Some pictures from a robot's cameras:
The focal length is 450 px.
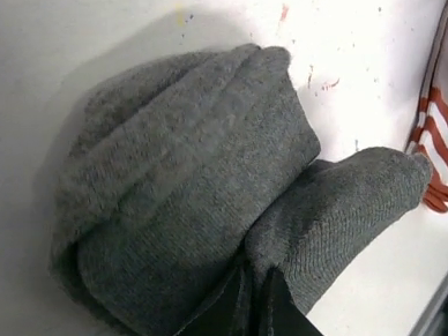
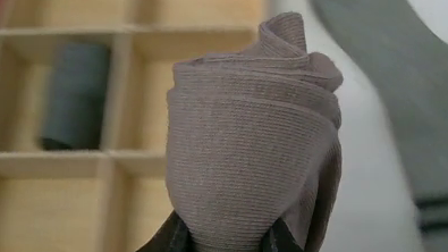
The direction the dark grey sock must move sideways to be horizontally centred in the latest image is right.
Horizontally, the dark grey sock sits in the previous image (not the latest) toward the right.
